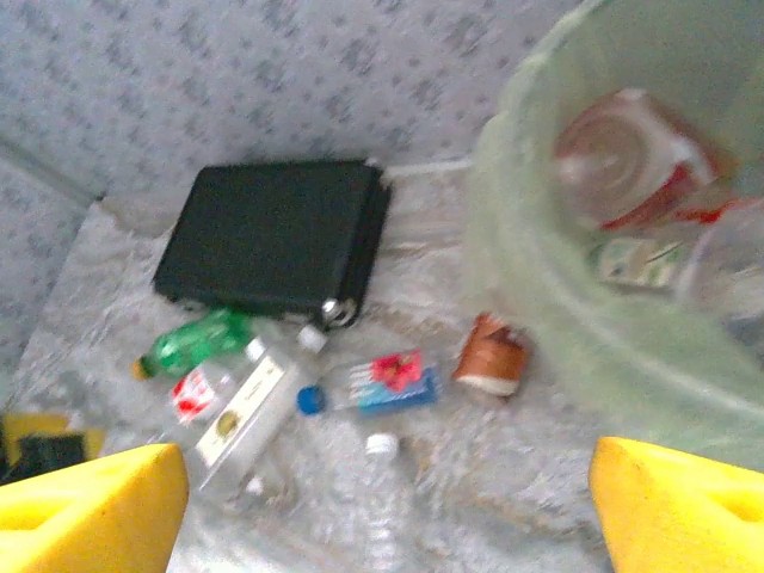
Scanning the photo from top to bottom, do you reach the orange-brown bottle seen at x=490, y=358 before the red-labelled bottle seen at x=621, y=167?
No.
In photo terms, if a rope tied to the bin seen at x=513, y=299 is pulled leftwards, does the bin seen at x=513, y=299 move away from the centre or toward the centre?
Toward the centre.
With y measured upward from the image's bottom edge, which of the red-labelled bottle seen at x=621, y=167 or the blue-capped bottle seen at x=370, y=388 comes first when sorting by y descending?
The red-labelled bottle.
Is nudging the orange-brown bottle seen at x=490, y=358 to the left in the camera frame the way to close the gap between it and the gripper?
Yes.
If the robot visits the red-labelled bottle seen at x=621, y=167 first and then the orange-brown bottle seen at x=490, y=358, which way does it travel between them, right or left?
Left.
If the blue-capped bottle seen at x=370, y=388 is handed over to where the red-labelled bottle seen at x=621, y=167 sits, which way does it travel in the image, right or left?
Right.
